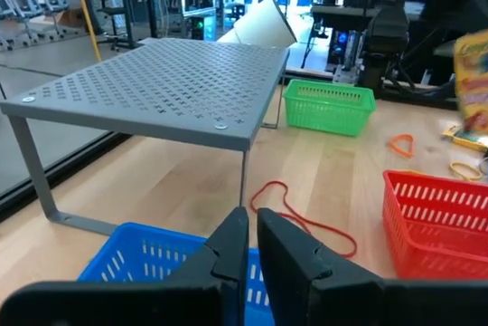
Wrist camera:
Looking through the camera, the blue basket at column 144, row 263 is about 243 millimetres away.
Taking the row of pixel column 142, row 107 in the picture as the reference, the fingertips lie below it.
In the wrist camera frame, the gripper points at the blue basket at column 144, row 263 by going down.
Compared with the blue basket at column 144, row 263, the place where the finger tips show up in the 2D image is higher.
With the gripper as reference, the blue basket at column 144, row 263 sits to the left.
